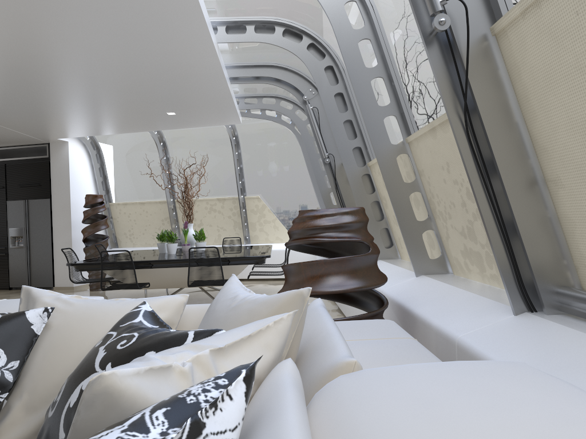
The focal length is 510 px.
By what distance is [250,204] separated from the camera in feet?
34.2

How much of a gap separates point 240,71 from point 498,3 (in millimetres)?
4992

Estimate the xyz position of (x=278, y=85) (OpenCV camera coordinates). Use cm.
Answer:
(-19, -179, 678)

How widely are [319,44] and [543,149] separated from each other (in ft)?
12.0

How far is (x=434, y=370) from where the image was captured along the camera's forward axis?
102 centimetres

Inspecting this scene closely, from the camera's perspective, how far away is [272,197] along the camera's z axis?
10.4 m

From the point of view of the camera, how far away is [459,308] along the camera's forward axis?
101 inches

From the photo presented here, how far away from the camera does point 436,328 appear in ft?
8.07

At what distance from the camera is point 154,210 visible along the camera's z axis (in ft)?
35.7

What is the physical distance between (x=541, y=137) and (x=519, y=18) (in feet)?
1.51

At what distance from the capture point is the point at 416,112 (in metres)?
3.48

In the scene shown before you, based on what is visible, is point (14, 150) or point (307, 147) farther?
point (14, 150)

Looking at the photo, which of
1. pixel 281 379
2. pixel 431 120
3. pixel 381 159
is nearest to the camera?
pixel 281 379

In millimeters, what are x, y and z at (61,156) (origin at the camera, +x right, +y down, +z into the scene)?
(-4543, -1230, 9960)

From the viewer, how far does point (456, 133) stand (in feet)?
7.14

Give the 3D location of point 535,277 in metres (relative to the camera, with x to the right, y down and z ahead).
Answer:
(1.00, 0.24, 2.10)

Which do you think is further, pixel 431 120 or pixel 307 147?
pixel 307 147

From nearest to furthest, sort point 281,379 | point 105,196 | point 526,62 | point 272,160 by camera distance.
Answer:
point 281,379, point 526,62, point 272,160, point 105,196

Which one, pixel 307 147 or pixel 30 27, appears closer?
pixel 30 27

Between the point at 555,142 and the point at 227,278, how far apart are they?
17.4ft

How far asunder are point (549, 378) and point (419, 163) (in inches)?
109

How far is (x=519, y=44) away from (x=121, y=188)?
1014 centimetres

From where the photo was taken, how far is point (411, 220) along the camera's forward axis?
3720 millimetres
